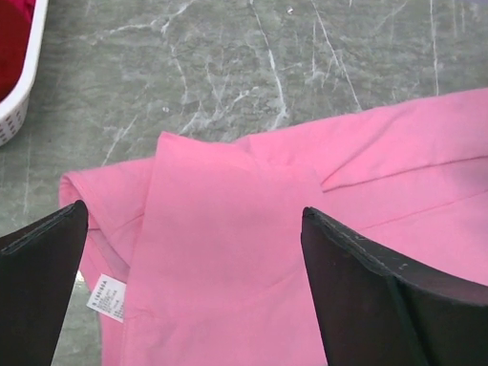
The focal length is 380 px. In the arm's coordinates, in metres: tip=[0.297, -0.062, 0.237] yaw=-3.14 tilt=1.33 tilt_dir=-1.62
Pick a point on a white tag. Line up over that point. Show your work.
White tag: at (106, 300)
Going straight down, the gripper lands at: (148, 287)
Gap right in the image ≈ -0.035 m
Gap up in the image ≈ -0.012 m
Image right, in the arm's axes = (cos(yaw), sin(yaw)) = (cos(-3.14), sin(-3.14)) = (-1.000, -0.002)
Image up, in the arm's axes = (-sin(yaw), cos(yaw)) = (0.002, -1.000)
Move = gap right * image right + gap up * image up = -0.035 * (-1.000, -0.002) + (-0.012) * (0.002, -1.000) = (0.035, 0.012) m
Goal = tip + move = (0.297, -0.062) + (0.035, 0.012) = (0.332, -0.050) m
Distance to move = sqrt(0.035^2 + 0.012^2) = 0.037 m
Lined up to begin with (within 0.02 m)? 0.037 >= 0.02, so no
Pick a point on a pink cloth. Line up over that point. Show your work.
Pink cloth: at (195, 225)
Going straight down, the gripper lands at: (148, 287)
Gap right in the image ≈ 0.041 m
Gap up in the image ≈ 0.062 m
Image right, in the arm's axes = (cos(yaw), sin(yaw)) = (cos(-3.14), sin(-3.14)) = (-1.000, -0.002)
Image up, in the arm's axes = (-sin(yaw), cos(yaw)) = (0.002, -1.000)
Move = gap right * image right + gap up * image up = 0.041 * (-1.000, -0.002) + 0.062 * (0.002, -1.000) = (-0.041, -0.062) m
Goal = tip + move = (0.297, -0.062) + (-0.041, -0.062) = (0.256, -0.124) m
Distance to move = sqrt((-0.041)^2 + (-0.062)^2) = 0.074 m
Lined up to begin with (within 0.02 m)? 0.074 >= 0.02, so no
